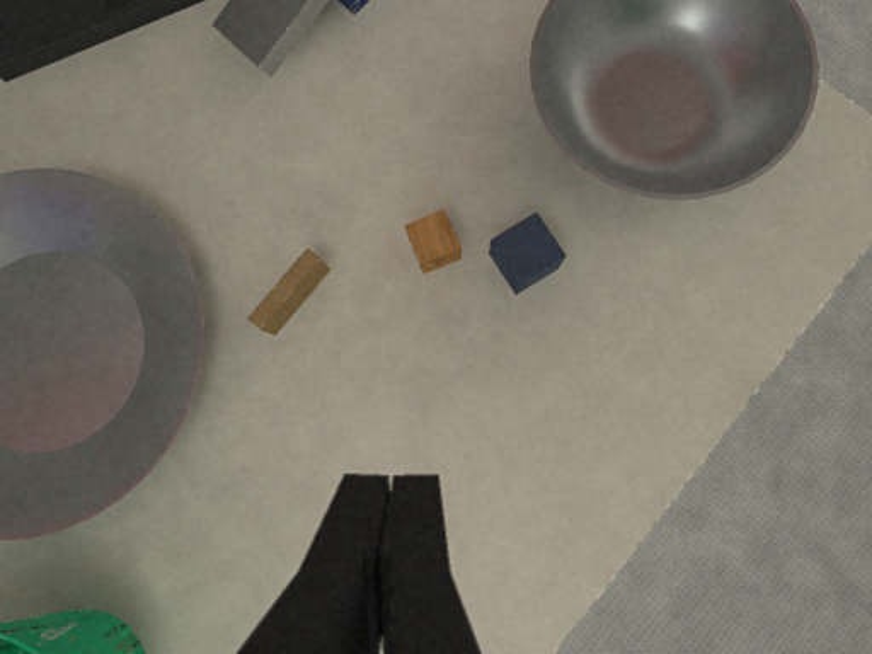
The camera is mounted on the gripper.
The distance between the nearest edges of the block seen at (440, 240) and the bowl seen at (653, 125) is 7 cm.
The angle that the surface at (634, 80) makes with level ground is 0 deg.
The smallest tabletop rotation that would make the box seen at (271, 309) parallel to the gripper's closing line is 51 deg.
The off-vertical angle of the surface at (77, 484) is 63 deg.
